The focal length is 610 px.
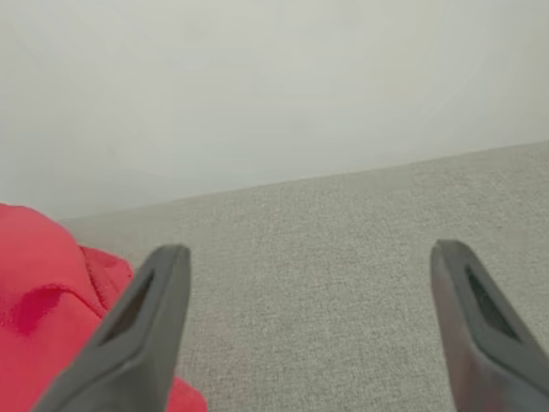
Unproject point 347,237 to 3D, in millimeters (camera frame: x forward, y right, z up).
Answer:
(354, 44, -19)

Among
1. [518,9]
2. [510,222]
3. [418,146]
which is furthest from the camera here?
[418,146]

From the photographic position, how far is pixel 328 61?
0.573m

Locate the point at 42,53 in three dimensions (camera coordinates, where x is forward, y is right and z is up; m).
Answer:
(0.575, -0.208, 0.137)

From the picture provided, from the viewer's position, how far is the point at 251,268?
33.9 cm

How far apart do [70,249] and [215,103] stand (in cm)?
31.1

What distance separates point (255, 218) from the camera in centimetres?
39.9

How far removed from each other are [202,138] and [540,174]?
0.327m

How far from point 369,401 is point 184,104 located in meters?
0.415

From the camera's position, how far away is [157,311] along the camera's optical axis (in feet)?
0.310

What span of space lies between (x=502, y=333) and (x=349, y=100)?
0.515 m

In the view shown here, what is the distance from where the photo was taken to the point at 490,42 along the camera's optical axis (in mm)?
562

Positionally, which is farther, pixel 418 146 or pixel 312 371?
pixel 418 146

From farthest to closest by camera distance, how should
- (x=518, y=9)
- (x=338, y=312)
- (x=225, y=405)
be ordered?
1. (x=518, y=9)
2. (x=338, y=312)
3. (x=225, y=405)

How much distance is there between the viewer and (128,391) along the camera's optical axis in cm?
8.4

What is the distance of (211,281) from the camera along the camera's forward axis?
1.097ft

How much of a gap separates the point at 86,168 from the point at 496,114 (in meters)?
0.409

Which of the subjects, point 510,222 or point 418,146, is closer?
point 510,222

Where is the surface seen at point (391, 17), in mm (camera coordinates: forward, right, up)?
(556, 109, 172)

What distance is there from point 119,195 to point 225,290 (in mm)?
336

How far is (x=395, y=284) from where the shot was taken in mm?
302

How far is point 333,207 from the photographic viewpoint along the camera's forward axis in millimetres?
399

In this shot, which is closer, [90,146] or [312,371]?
[312,371]
